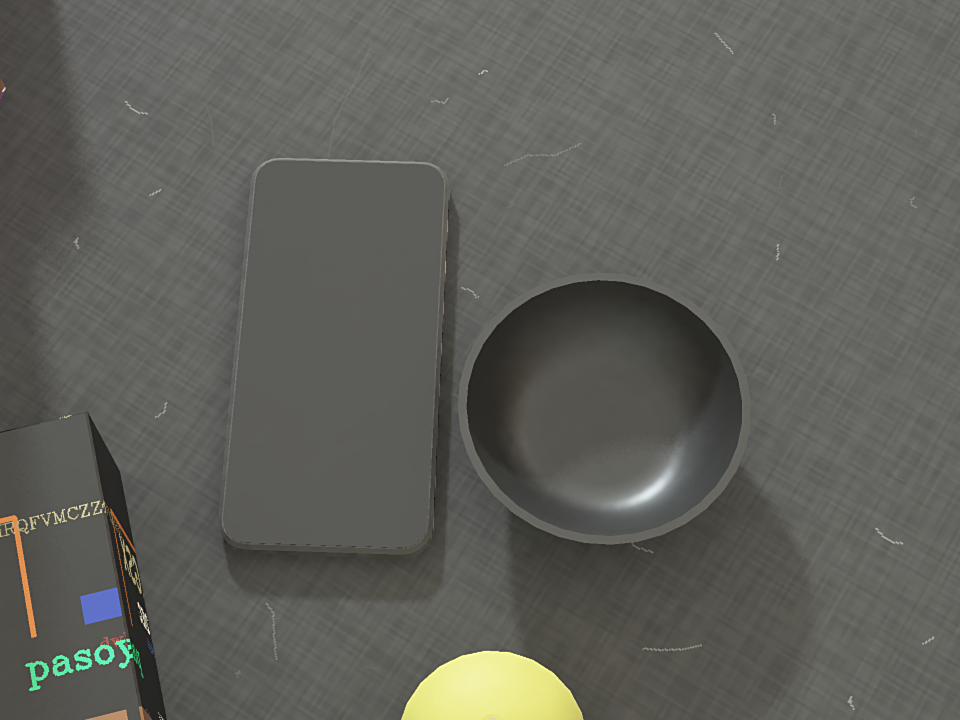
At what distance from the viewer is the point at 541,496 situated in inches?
25.55

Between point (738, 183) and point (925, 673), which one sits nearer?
point (925, 673)

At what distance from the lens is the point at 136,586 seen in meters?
0.630

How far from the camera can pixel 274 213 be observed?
0.695 metres

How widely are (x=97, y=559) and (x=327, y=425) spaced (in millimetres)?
107

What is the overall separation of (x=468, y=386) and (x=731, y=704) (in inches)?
5.56

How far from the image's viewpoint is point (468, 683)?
57.9 centimetres

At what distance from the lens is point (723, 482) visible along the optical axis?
2.062 feet

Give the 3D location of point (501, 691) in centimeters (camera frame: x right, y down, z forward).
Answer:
(0.7, 10.3, 57.5)

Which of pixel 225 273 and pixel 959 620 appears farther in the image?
pixel 225 273

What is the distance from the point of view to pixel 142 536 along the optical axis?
0.654 metres

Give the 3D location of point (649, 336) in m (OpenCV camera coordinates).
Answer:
(0.061, -0.009, 0.669)

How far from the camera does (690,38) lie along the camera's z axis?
73.5 cm

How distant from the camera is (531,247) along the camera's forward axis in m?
0.698

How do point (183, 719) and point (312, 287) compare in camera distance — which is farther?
point (312, 287)

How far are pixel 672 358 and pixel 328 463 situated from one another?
129mm

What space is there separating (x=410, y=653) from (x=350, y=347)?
0.375 ft

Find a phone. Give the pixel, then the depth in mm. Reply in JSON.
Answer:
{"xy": [337, 360], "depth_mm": 671}
